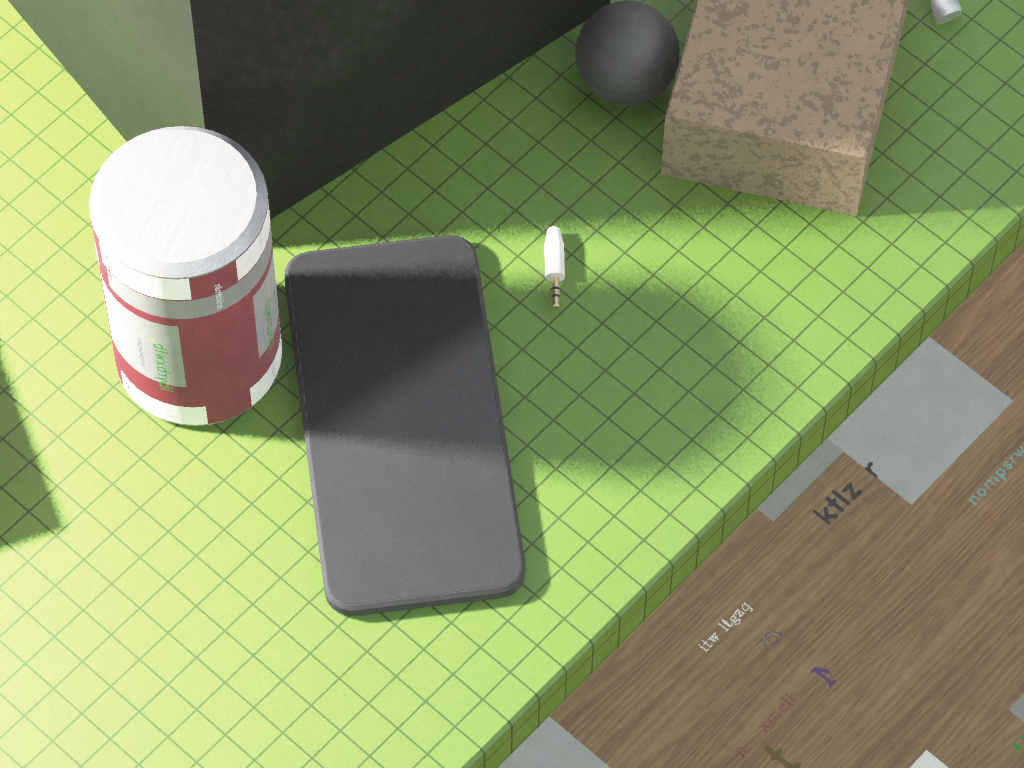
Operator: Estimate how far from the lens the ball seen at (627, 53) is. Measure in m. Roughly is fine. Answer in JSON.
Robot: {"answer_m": 1.5}
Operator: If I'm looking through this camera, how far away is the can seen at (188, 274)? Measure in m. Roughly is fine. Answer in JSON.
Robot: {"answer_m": 1.4}
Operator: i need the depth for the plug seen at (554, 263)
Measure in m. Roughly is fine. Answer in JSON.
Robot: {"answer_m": 1.5}
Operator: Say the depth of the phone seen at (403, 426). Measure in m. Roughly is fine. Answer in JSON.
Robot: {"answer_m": 1.5}
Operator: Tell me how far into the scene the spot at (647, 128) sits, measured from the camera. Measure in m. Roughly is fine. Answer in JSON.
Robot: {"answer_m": 1.6}
